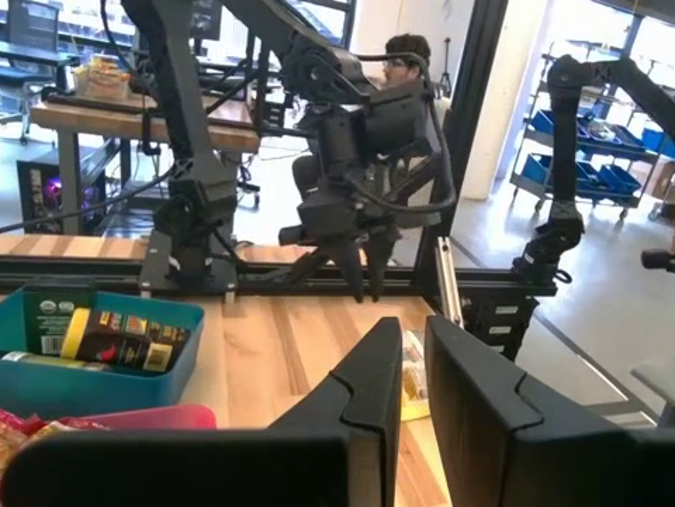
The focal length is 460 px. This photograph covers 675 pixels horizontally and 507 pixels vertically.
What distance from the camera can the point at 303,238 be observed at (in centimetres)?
52.2

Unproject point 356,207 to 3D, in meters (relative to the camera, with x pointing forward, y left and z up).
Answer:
(0.462, -0.020, 0.046)

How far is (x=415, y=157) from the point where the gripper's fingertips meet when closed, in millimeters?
403

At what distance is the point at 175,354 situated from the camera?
46.7cm

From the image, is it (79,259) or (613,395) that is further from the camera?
(613,395)

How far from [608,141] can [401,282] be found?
483.4cm

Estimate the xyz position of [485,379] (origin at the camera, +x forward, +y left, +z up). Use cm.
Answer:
(7.0, -2.4, -2.0)

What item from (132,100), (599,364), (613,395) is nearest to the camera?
(132,100)

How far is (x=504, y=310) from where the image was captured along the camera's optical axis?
808 millimetres

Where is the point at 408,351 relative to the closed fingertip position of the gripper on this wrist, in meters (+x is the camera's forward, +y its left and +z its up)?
(0.450, -0.069, -0.101)

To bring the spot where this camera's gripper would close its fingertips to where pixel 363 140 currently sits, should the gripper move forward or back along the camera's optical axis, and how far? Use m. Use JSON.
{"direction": "forward", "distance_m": 0.377}

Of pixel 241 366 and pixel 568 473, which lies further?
pixel 241 366

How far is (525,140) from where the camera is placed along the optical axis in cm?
441.9

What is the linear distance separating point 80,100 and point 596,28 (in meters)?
4.44

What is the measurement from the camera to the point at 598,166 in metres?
4.53

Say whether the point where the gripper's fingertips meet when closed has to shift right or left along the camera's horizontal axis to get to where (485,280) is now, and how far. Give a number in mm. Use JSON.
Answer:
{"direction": "right", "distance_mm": 253}

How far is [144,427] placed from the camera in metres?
0.35

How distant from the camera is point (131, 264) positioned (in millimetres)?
695

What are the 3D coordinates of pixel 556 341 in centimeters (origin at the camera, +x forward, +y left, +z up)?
(250.1, -125.4, -50.4)

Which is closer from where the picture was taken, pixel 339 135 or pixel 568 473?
pixel 568 473

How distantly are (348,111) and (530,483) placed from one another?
0.46 m

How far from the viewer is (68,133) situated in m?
1.79

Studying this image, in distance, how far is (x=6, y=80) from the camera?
373.6cm

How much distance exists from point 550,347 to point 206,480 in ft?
8.99

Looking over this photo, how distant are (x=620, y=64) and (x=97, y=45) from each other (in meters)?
4.06

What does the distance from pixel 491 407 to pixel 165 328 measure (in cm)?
46.7

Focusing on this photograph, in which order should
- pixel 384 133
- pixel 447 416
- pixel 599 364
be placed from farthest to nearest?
pixel 599 364, pixel 384 133, pixel 447 416
